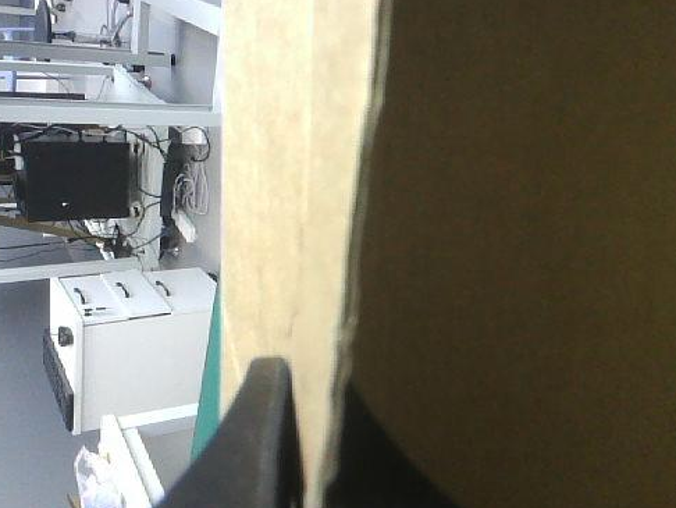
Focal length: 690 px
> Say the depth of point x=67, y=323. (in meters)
About 2.274 m.
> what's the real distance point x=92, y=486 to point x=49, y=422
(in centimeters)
It's about 158.8 cm.
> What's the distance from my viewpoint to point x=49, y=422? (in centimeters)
Roughly 314.6 cm from the viewpoint.
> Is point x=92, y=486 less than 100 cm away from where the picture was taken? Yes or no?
No
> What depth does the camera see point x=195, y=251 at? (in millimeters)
Point x=195, y=251 sits about 2990 mm away.
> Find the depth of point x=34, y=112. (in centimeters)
Maybe 186.5 cm.
